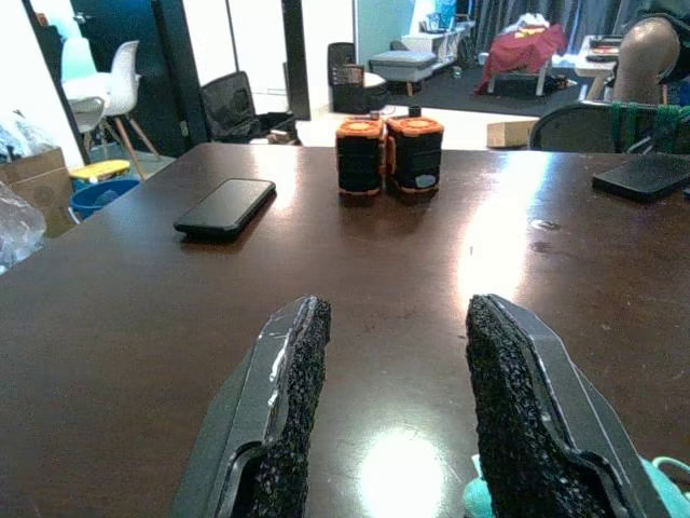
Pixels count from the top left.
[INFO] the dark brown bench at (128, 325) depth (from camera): 0.379 m.
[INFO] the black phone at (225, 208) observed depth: 0.546 m.
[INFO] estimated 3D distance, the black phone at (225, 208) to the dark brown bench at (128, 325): 0.208 m.
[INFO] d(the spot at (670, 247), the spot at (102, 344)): 0.547 m.
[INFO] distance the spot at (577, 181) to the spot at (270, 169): 0.452 m.
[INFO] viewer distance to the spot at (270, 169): 0.702 m.
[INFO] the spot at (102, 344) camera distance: 0.359 m.
